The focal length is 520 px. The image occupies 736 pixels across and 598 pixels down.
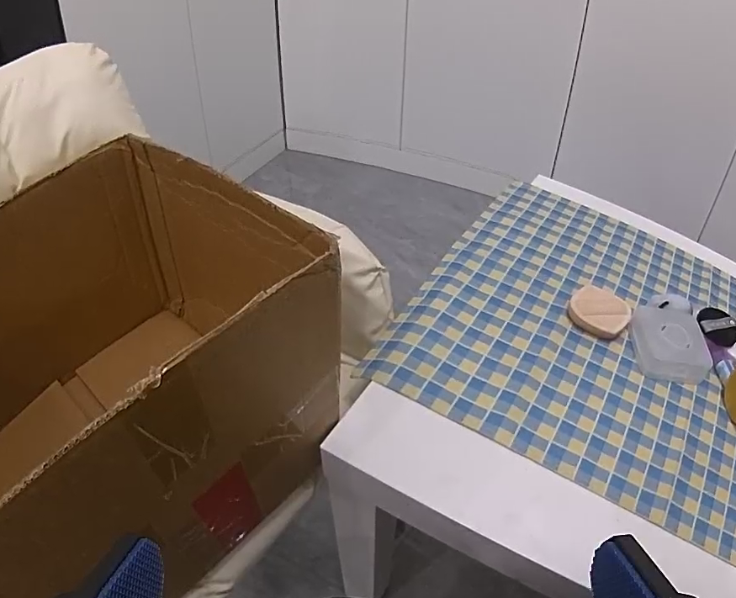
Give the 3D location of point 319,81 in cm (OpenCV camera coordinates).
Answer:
(-15.3, -69.9, 154.1)

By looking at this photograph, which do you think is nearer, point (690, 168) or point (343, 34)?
point (690, 168)

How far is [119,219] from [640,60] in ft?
4.006

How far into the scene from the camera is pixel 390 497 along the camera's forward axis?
0.376 metres

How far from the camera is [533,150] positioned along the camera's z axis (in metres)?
1.379

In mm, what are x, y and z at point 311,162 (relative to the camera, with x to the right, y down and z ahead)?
(-185, -457, 1678)

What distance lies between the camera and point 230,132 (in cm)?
147.3

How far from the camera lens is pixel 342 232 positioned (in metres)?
0.484

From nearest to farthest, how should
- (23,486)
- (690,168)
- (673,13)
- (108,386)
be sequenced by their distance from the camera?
(23,486)
(108,386)
(673,13)
(690,168)

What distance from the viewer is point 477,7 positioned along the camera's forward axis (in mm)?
1187

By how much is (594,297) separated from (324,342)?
313 mm

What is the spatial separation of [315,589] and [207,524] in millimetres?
489

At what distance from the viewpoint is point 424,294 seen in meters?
0.524

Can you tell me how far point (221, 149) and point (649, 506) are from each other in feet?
4.706

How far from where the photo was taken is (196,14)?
1153mm

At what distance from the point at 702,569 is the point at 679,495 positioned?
0.068 metres

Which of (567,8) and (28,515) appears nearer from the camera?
(28,515)

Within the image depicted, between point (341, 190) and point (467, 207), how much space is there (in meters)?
0.377

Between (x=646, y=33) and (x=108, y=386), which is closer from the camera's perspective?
(x=108, y=386)

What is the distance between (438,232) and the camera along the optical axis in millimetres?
1386

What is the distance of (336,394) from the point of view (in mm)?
387

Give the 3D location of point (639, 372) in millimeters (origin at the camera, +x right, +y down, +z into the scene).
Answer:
(264, 63, 450)

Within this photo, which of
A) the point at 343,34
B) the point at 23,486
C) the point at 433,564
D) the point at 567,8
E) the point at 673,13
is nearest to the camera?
the point at 23,486
